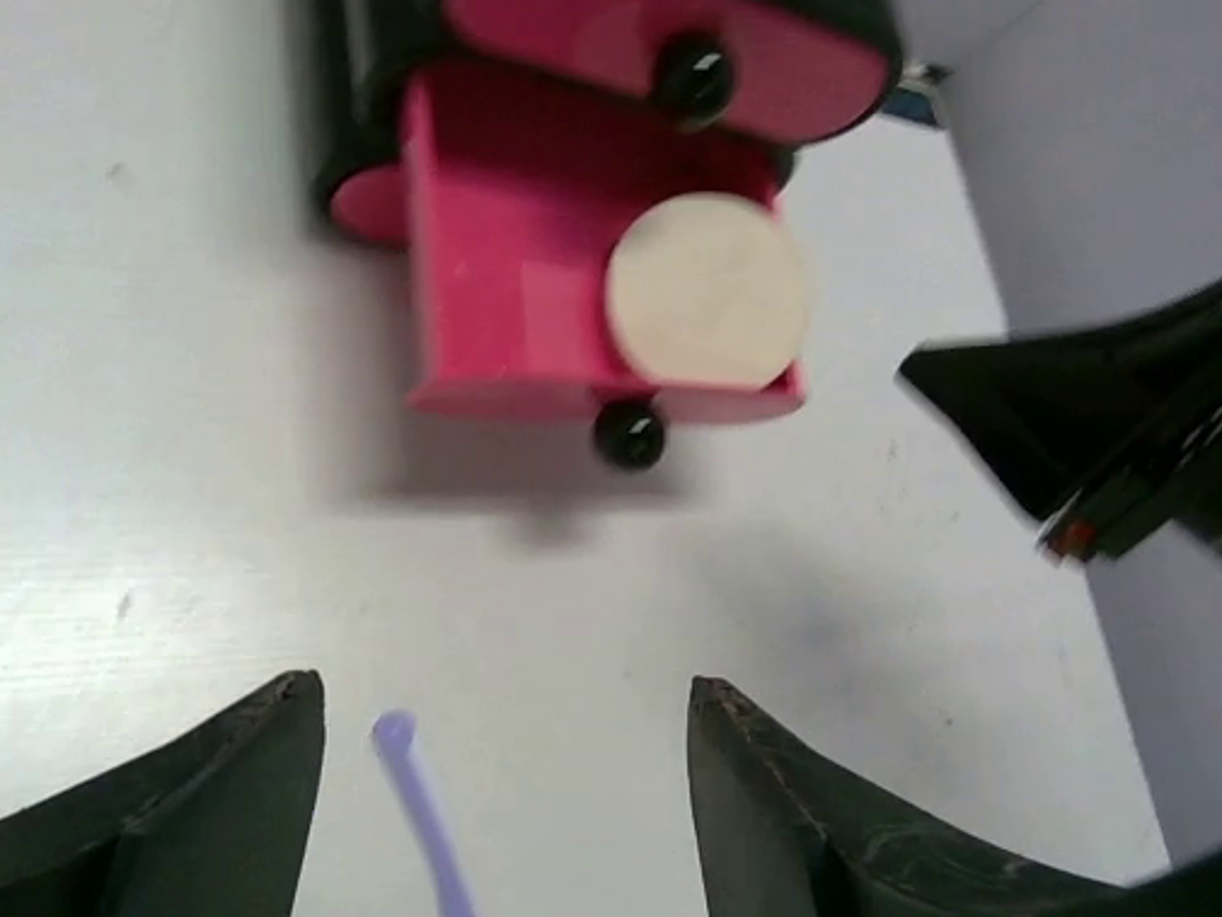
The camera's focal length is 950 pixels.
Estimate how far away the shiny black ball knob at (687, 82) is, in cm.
32.1
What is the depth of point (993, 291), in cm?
68.1
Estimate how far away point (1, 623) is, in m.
0.32
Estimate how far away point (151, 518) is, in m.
0.35
